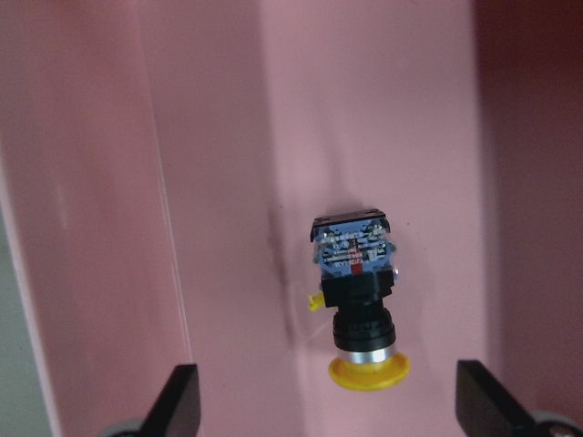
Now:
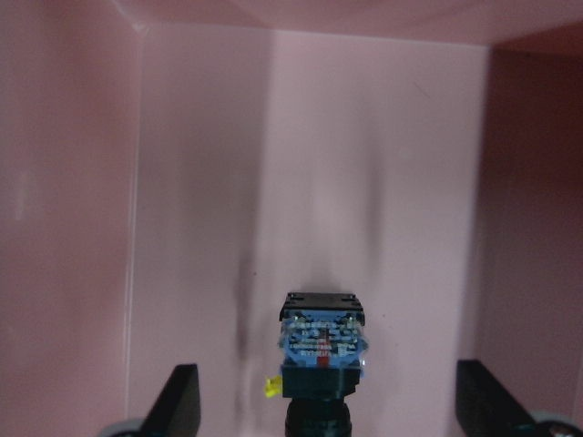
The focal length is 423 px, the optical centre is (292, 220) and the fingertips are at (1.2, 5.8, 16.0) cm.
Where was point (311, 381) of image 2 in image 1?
[349, 288]
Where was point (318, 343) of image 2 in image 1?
[349, 253]
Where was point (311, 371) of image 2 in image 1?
[348, 280]
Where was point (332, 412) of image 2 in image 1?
[373, 314]
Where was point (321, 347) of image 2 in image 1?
[352, 256]
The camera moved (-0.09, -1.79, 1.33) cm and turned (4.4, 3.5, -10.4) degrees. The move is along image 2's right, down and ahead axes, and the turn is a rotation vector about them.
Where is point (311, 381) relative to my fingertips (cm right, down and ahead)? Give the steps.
Same point in image 1: (349, 288)
Lens distortion: small
Without the rotation = (349, 288) rotated by (-4.4, -3.5, 10.4) degrees = (307, 328)
Disparity in y = 328 − 381 = -53 px
Pixels from centre = 328 − 220 = 108 px
Depth = (focal length × move down − pixels from centre × move ahead) / disparity = (423 × (-1.79) − 108 × 1.33) / (-53) = (-757.17 − 143.64) / (-53) = -900.81 / (-53) = 17.0 cm
Right of the camera = (x − centre x) × depth / focal length = (311 − 292) × 17.0 / 423 = 0.8 cm
Down from the camera = (y − centre y) × depth / focal length = (381 − 220) × 17.0 / 423 = 6.5 cm
From the fingertips = (right, down, depth) − fingertips = (0.8, 6.5, 17.0) − (1.2, 5.8, 16.0) = (-0.4, 0.7, 1.0) cm
Between the fingers? maybe
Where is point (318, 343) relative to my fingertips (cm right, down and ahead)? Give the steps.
Same point in image 1: (349, 253)
Lens distortion: small
Without the rotation = (349, 253) rotated by (-4.4, -3.5, 10.4) degrees = (314, 293)
Disparity in y = 293 − 343 = -50 px
Pixels from centre = 293 − 220 = 73 px
Depth = (focal length × move down − pixels from centre × move ahead) / disparity = (423 × (-1.79) − 73 × 1.33) / (-50) = (-757.17 − 97.09) / (-50) = -854.26 / (-50) = 17.1 cm
Right of the camera = (x − centre x) × depth / focal length = (318 − 292) × 17.1 / 423 = 1.1 cm
Down from the camera = (y − centre y) × depth / focal length = (343 − 220) × 17.1 / 423 = 5.0 cm
From the fingertips = (right, down, depth) − fingertips = (1.1, 5.0, 17.1) − (1.2, 5.8, 16.0) = (-0.1, -0.8, 1.1) cm
Between the fingers? maybe
